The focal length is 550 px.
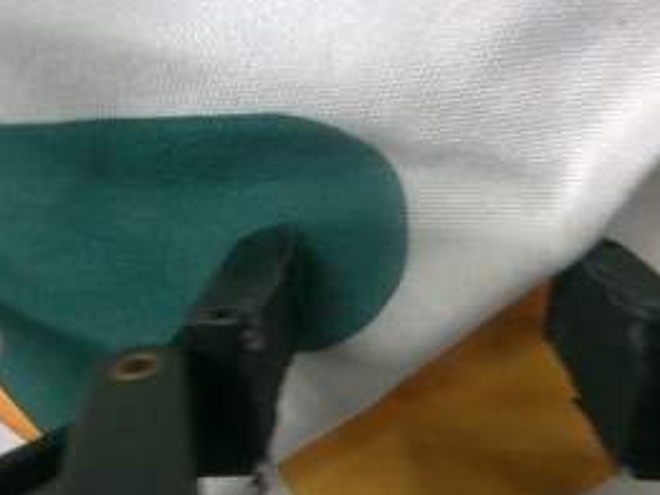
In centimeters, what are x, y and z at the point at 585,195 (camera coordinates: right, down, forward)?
(4.0, -0.8, 8.3)

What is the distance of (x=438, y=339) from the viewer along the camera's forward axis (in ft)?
0.326

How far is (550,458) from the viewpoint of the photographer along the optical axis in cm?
12.3

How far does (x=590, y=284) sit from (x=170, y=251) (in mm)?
86

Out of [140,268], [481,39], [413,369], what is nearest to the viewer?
[481,39]

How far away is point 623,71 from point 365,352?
0.218 ft

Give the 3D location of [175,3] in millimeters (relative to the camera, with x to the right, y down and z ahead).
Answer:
(-27, -43, 98)

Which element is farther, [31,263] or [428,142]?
[31,263]

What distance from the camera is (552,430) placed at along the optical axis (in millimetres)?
118

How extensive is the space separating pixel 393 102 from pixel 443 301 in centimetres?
3.6

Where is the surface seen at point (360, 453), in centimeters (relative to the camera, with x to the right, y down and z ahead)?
(0.8, 5.5, 14.6)

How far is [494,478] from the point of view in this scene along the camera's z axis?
0.434ft

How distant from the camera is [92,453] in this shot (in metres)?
0.057

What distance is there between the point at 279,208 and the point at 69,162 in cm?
5.2

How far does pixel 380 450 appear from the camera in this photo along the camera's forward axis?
14.3 centimetres

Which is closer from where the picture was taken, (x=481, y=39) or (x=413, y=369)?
(x=481, y=39)

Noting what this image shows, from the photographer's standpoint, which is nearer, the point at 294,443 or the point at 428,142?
the point at 428,142

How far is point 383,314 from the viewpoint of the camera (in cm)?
10.4

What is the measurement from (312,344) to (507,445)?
0.054 m

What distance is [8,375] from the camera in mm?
168

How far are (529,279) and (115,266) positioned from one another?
9.3cm

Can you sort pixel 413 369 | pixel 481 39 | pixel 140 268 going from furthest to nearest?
pixel 140 268 > pixel 413 369 > pixel 481 39

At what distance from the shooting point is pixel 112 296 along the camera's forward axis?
13.7 cm
